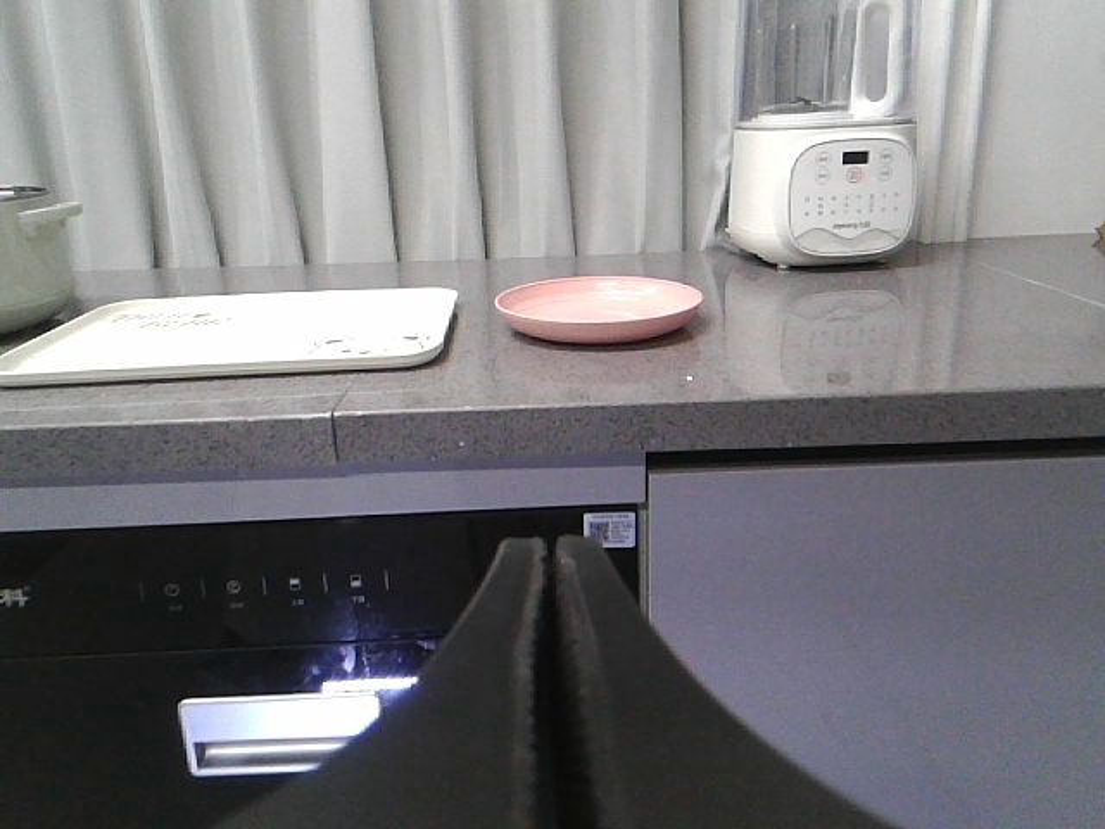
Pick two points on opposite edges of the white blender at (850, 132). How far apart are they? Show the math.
True size ≈ 20.4 cm
Edge pixels: (734, 132), (914, 132)
Size in the image = 914 - 734 = 180 px
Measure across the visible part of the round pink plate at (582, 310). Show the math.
True size ≈ 18.9 cm
Edge pixels: (498, 310), (696, 310)
Size in the image = 696 - 498 = 198 px
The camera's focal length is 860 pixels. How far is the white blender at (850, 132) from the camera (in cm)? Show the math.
Depth = focal length * true size / size in the image = 860 * 20.4 / 180 = 97.5 cm
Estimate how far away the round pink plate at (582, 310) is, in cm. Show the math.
Depth = focal length * true size / size in the image = 860 * 18.9 / 198 = 82.1 cm
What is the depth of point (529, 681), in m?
0.082
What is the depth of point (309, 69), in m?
1.143
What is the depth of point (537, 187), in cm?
118.4
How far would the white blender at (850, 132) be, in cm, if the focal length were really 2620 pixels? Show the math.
Depth = focal length * true size / size in the image = 2620 * 20.4 / 180 = 296.9 cm
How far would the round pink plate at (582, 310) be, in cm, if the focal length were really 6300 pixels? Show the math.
Depth = focal length * true size / size in the image = 6300 * 18.9 / 198 = 601.4 cm
